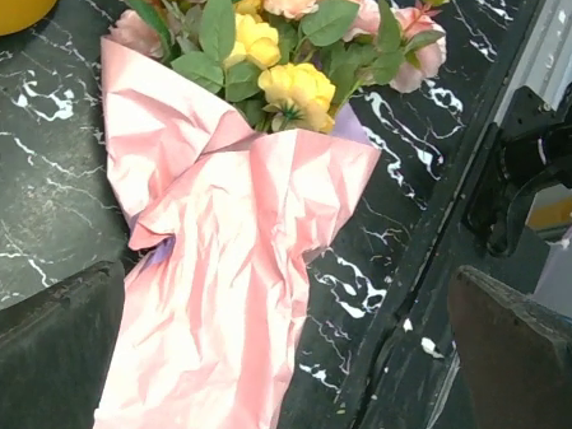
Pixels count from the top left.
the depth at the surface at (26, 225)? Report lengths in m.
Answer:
0.395 m
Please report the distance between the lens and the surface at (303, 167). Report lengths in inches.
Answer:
17.3 in
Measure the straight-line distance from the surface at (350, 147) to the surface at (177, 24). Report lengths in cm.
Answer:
17.3 cm
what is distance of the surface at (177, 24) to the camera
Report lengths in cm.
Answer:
40.3 cm
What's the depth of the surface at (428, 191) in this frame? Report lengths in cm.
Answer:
55.4 cm
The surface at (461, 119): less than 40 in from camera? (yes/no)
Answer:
yes
